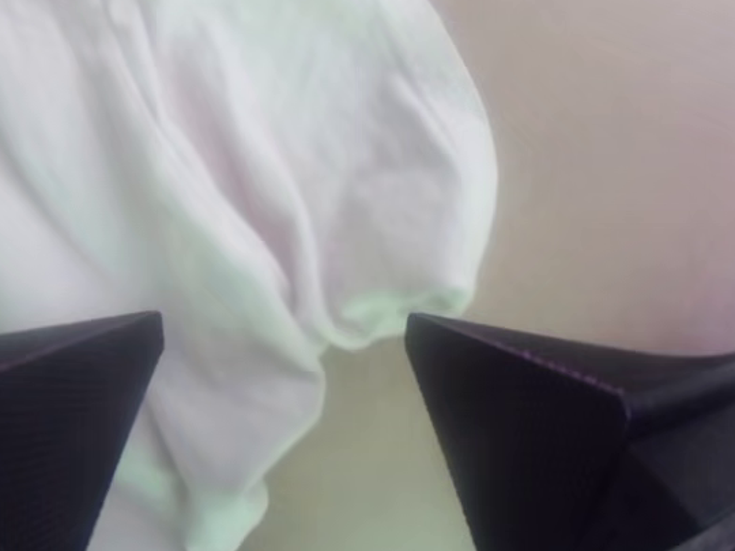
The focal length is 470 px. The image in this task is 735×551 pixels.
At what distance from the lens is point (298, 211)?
12.6cm

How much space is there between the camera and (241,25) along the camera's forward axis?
0.383 ft

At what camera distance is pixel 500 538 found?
7.9 cm

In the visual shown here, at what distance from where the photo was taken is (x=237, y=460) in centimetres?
14.3

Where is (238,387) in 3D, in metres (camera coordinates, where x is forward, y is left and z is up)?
(0.137, 0.038, -0.035)

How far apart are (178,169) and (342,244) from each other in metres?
0.05

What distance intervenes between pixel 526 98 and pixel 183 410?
152 millimetres

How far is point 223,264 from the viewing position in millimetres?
122

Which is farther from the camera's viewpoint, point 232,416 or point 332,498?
point 332,498

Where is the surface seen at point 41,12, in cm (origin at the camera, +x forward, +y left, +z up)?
(10.6, 10.4, 8.3)

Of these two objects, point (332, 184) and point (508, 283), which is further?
point (508, 283)

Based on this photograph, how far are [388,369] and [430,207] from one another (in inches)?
2.47

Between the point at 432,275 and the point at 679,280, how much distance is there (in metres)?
0.11

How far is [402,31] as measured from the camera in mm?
119

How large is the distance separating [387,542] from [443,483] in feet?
0.12

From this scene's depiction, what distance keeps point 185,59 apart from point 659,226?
17.2 centimetres

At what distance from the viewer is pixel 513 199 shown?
151mm

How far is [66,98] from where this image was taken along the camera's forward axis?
0.11m

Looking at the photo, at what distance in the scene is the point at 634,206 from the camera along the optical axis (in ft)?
0.49

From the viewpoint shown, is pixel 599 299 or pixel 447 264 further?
pixel 599 299

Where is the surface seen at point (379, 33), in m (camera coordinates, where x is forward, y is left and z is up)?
(0.119, -0.005, 0.067)
